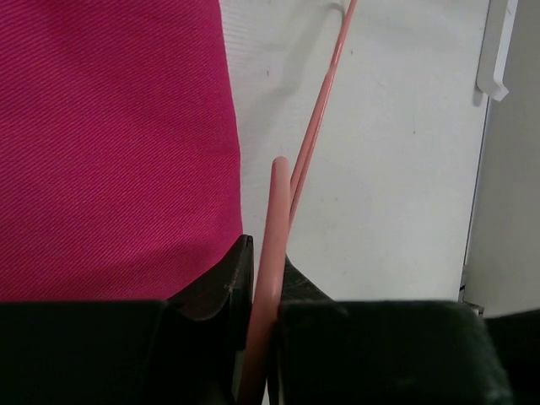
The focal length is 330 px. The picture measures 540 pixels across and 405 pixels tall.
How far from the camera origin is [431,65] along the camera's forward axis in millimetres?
339

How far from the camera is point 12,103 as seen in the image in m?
0.130

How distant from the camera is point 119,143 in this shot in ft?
0.522

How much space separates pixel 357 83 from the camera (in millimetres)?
275

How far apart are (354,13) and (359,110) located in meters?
0.075

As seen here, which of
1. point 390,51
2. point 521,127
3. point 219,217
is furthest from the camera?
point 521,127

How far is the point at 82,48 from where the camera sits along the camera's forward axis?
14.0 cm

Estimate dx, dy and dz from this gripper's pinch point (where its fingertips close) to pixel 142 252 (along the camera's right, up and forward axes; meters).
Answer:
(-0.059, -0.006, 0.014)

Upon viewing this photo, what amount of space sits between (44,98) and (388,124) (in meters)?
0.273

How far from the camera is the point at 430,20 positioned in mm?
322

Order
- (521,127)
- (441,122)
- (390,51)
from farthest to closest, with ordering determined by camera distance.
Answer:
(521,127) → (441,122) → (390,51)

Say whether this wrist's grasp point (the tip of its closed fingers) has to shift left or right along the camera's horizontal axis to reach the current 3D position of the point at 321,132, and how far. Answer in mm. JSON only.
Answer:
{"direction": "right", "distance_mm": 45}

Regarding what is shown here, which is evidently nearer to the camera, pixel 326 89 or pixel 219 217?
pixel 219 217

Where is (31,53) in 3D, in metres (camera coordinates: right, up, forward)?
(-0.097, 0.062, 0.131)

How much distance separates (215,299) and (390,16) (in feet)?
0.991

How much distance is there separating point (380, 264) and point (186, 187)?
24.6 centimetres

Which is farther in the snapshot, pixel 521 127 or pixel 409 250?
pixel 521 127

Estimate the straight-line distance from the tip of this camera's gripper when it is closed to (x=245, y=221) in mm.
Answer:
84

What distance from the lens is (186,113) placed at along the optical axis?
0.172 meters

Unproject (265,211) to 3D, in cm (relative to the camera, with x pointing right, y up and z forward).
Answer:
(-0.5, -0.3, 24.1)

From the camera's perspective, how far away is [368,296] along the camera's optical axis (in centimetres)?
35.0

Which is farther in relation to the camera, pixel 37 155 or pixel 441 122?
pixel 441 122

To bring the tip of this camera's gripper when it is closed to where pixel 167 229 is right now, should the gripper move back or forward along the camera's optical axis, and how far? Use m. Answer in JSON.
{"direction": "forward", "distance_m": 0.024}

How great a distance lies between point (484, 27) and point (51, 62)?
0.460 meters

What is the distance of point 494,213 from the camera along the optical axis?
52.7 centimetres

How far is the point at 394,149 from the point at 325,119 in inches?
4.13

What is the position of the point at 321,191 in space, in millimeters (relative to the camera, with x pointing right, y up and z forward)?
(41, 13, 274)
